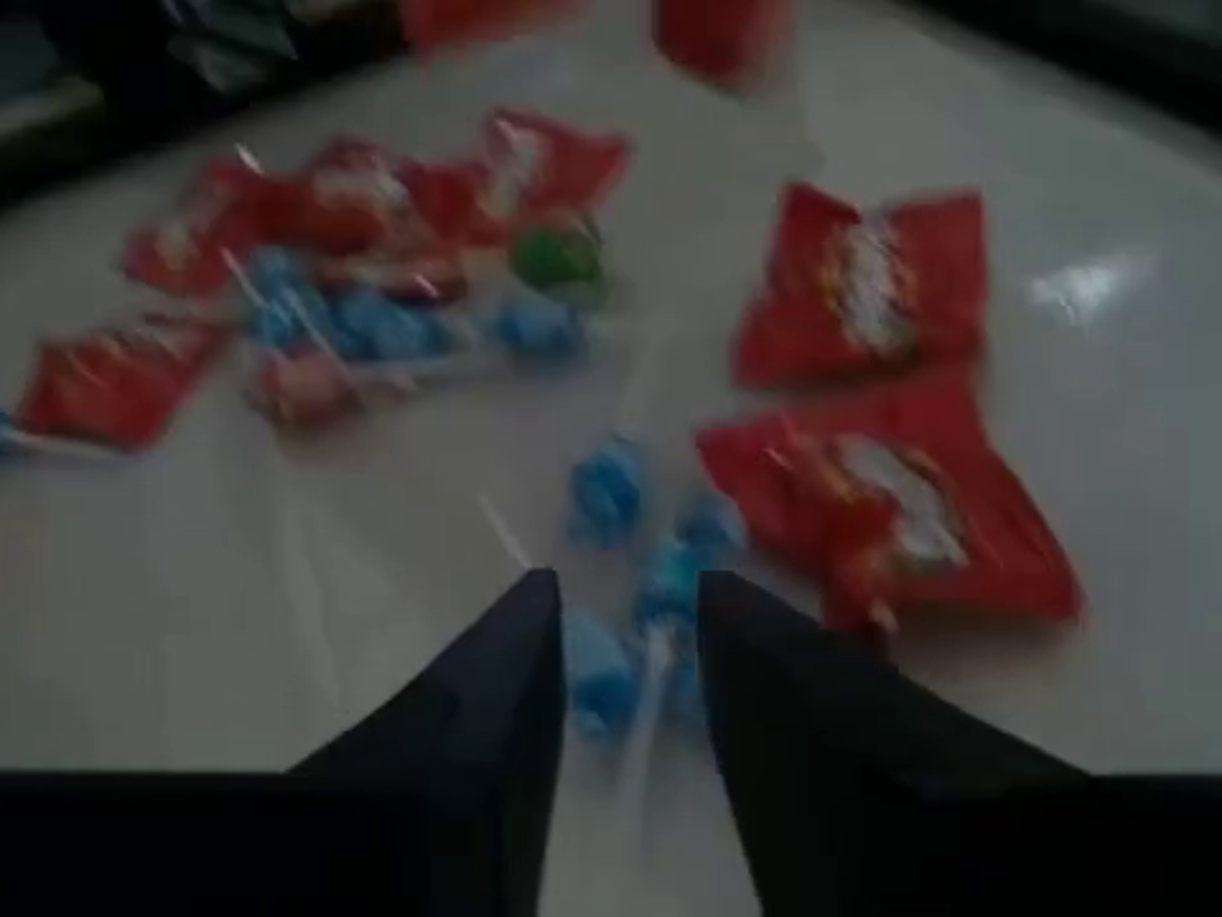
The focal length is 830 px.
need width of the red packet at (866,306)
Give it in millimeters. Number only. 65
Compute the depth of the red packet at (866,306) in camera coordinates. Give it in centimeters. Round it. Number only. 25
